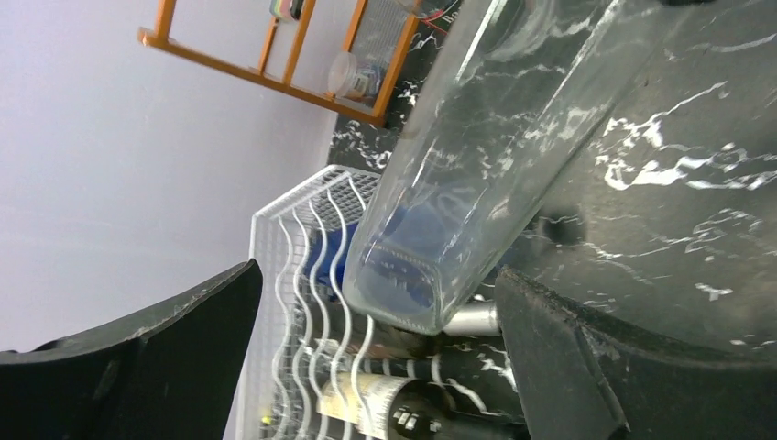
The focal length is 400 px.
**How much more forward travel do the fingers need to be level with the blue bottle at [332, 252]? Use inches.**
8.3

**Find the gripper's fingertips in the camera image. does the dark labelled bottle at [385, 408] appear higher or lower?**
lower

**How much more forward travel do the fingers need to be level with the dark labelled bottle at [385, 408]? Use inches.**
0.8

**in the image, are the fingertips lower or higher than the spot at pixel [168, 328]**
higher

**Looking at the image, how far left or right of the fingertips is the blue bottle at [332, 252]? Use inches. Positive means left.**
+2.3

